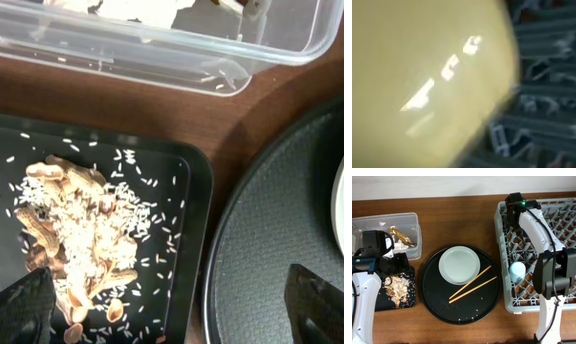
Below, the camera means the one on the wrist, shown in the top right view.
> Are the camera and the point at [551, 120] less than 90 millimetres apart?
No.
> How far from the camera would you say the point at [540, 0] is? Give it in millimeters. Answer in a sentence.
The point at [540, 0] sits 285 millimetres from the camera.
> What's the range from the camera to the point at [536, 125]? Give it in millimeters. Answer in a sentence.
The image puts the point at [536, 125] at a depth of 208 millimetres.
